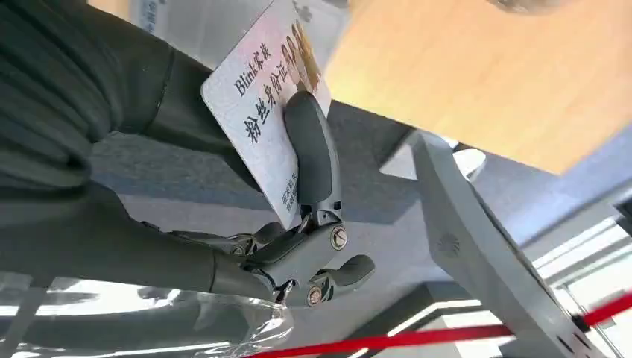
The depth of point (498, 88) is 1 foot.
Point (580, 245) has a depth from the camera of 10 feet.
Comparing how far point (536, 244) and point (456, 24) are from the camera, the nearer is point (456, 24).
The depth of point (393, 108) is 1 foot.
